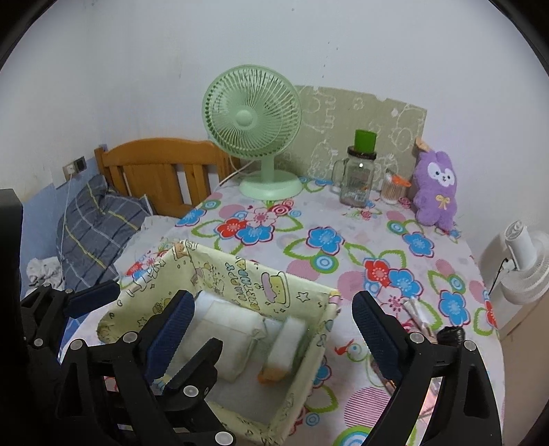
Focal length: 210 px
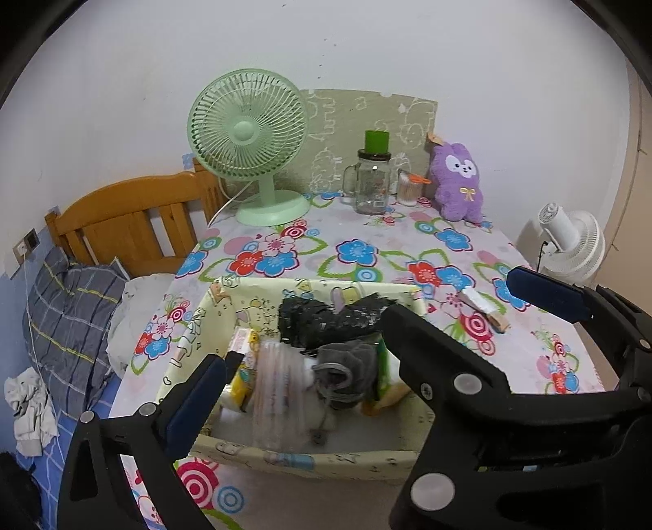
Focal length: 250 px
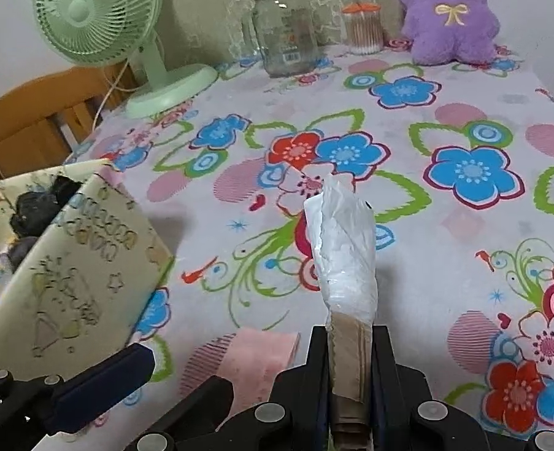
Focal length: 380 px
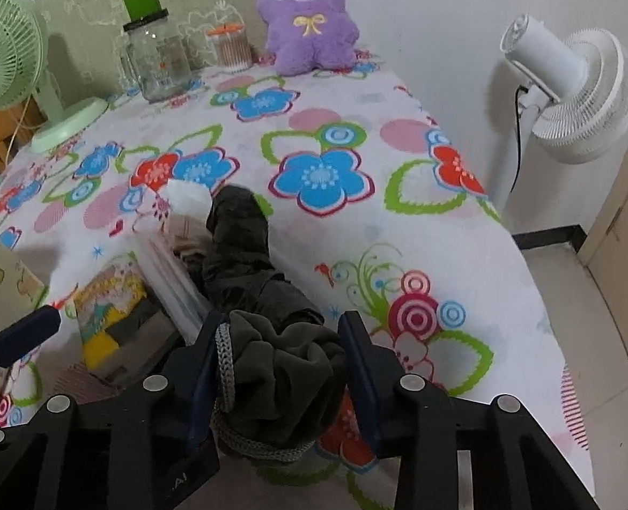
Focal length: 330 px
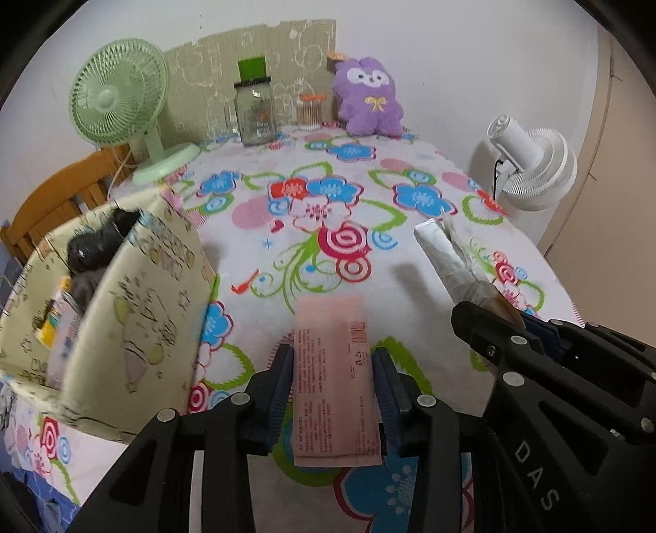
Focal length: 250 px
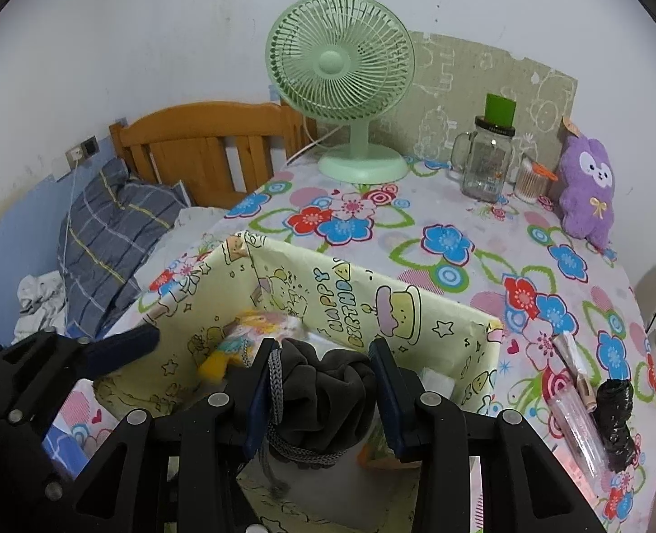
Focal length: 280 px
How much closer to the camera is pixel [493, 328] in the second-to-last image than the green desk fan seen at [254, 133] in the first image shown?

12.4 in.

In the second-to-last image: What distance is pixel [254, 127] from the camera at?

~15.6 in.

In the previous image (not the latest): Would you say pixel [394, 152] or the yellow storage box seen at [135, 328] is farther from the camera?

Pixel [394, 152].

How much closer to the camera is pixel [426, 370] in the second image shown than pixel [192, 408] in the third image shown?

1.8 in.

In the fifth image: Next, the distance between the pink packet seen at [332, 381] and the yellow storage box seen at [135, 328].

~4.0 in.

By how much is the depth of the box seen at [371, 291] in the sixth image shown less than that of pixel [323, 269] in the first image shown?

6.7 in.

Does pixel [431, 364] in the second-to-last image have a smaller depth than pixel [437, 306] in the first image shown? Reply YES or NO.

YES.

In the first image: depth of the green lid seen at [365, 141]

~16.9 in.

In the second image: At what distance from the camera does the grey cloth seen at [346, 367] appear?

~7.1 in.

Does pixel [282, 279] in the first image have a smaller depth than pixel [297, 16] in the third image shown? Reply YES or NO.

YES.

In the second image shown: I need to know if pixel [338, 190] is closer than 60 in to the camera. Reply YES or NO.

YES.

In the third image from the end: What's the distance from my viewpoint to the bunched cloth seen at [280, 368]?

~3.7 in.

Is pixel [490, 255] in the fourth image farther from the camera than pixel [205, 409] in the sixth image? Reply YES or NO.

YES.

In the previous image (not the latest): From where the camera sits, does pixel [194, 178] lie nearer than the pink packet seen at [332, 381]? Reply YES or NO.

NO.

